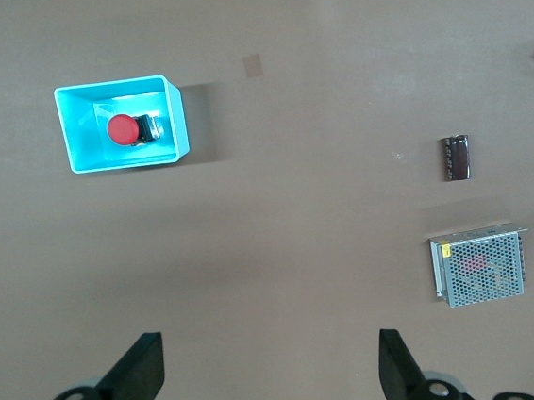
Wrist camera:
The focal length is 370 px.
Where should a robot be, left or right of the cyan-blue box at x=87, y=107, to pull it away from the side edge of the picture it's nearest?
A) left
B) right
B
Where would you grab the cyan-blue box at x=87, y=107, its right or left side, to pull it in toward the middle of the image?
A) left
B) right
B
